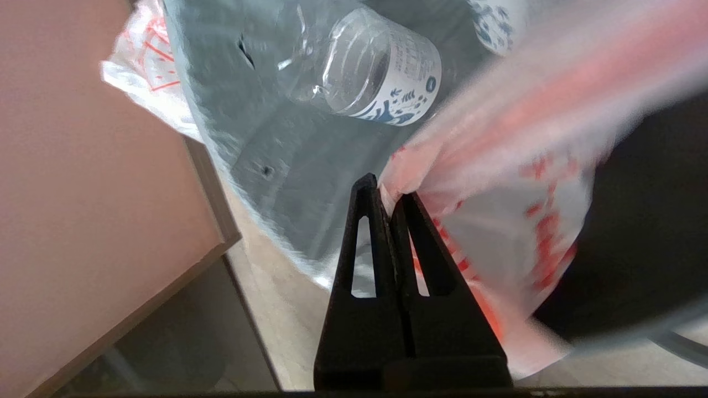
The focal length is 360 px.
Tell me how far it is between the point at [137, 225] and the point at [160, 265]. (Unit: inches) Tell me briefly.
~3.7 inches
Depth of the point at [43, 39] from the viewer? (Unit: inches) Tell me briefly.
Somewhere near 18.0 inches.
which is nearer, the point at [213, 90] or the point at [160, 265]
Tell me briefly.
The closer one is the point at [213, 90].
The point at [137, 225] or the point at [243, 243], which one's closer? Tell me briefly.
Pretty sure it's the point at [137, 225].
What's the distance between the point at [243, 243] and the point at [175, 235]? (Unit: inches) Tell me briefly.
6.7 inches or so.
